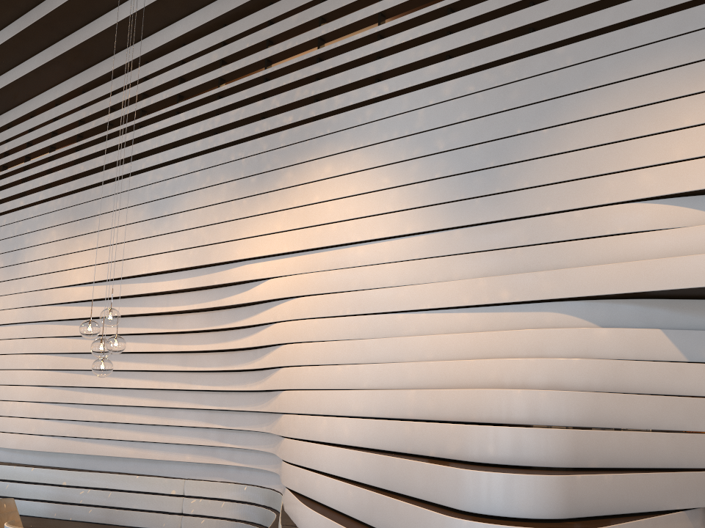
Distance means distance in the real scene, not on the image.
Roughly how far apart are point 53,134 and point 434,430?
21.9 ft

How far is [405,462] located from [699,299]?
1916 millimetres

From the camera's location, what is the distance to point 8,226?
797 centimetres

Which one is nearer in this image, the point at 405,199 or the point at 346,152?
the point at 405,199

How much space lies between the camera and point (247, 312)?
5.48m

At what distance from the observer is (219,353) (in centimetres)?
593

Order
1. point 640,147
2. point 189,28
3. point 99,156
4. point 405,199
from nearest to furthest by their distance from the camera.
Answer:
1. point 640,147
2. point 405,199
3. point 189,28
4. point 99,156

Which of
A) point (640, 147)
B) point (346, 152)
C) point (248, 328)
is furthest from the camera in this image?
point (248, 328)

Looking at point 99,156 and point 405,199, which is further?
point 99,156

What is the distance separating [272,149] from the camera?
5.47 metres

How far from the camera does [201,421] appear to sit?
6227 millimetres

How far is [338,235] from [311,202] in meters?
0.41

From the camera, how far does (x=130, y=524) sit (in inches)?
252

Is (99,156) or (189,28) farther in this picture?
(99,156)

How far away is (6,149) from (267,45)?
467cm

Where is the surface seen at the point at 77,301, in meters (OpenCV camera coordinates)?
(-2.92, 0.39, 6.81)

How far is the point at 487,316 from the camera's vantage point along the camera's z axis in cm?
400

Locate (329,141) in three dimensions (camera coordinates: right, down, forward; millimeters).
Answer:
(-180, -940, 5114)

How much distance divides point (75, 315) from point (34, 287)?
0.90m

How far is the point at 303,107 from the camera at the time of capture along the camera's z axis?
5354 mm

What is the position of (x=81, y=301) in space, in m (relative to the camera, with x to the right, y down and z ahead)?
(-2.88, 0.39, 6.83)

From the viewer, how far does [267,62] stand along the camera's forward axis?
586 cm

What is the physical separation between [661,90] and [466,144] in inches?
46.1
